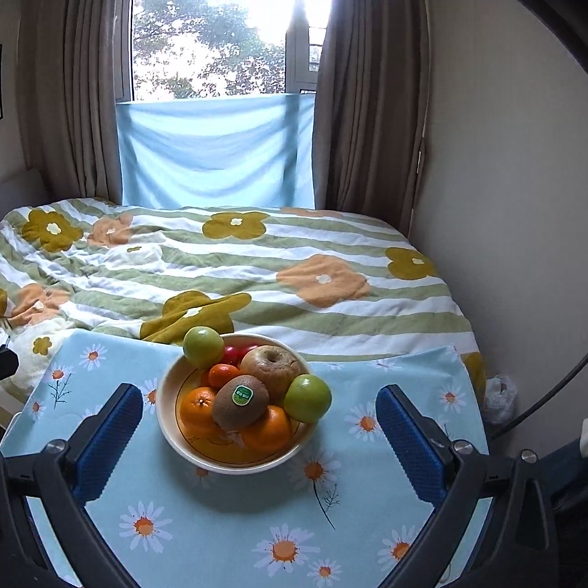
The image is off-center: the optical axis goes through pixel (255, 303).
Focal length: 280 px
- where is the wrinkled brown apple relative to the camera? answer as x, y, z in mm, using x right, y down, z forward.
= [15, 63, 315]
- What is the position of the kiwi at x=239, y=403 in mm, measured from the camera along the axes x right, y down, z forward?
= [-17, 94, 267]
